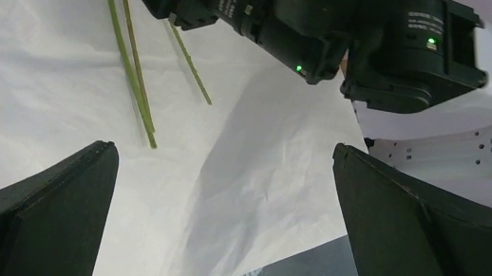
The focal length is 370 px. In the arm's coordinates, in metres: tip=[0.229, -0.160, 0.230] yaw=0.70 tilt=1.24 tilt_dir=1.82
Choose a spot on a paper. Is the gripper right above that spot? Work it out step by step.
Paper: pixel (233, 196)
Going straight down, the gripper lands at: (3, 146)
Offset right in the picture: about 0.246 m
Offset up in the picture: about -0.058 m
Picture right, in the arm's axes = (cos(yaw), sin(yaw)) = (cos(0.70), sin(0.70)) = (0.765, 0.644)
Picture up, in the arm's axes = (-sin(yaw), cos(yaw)) = (-0.644, 0.765)
Move = offset right * picture right + offset up * picture up = 0.246 * (0.765, 0.644) + (-0.058) * (-0.644, 0.765) = (0.226, 0.114) m
Goal = tip + move = (0.229, -0.160) + (0.226, 0.114) = (0.455, -0.046) m
Length of the move = sqrt(0.226^2 + 0.114^2) = 0.253 m
Lined up (within 0.02 m)? 0.253 >= 0.02, so no
